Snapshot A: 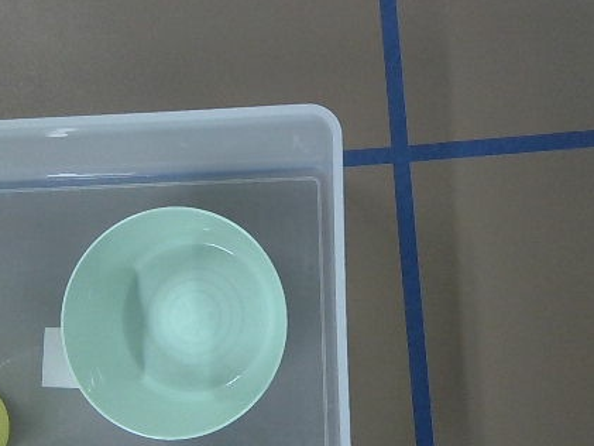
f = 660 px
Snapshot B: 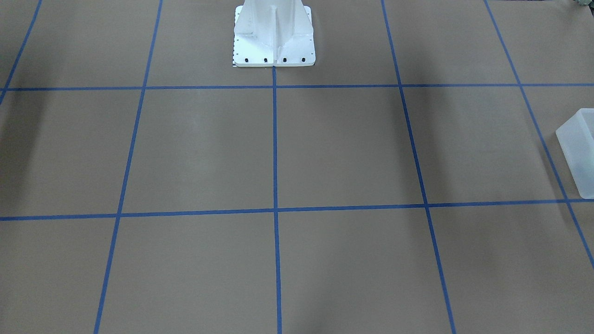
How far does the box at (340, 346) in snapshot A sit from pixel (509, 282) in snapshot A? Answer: 13.7 centimetres.
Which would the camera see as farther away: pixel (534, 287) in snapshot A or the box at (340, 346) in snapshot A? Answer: Pixel (534, 287) in snapshot A.
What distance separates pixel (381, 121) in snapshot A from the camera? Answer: 38.6 centimetres.
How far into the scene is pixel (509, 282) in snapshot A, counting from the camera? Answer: 37.0 centimetres.
